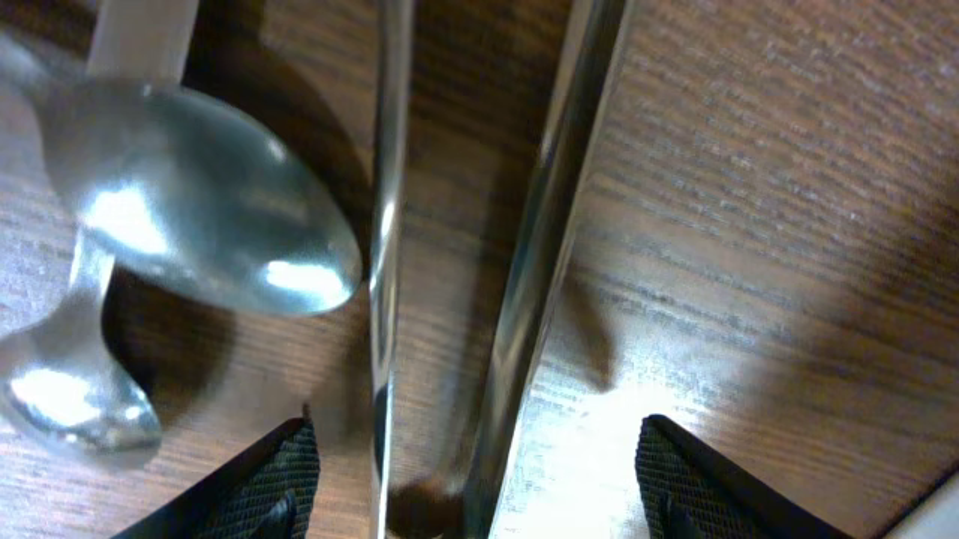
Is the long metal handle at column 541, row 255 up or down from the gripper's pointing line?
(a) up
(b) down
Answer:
a
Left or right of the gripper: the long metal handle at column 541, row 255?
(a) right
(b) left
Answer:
a
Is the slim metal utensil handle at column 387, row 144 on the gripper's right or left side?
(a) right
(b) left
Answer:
b
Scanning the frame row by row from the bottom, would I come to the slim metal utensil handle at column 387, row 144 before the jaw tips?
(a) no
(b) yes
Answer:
a
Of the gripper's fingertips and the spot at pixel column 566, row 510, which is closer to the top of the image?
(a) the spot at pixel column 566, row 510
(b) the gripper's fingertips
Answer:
b
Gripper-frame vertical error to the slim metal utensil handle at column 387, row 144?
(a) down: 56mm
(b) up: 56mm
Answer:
b
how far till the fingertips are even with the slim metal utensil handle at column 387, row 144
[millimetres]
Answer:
6mm
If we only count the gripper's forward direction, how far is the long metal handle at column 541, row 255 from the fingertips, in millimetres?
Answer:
9mm
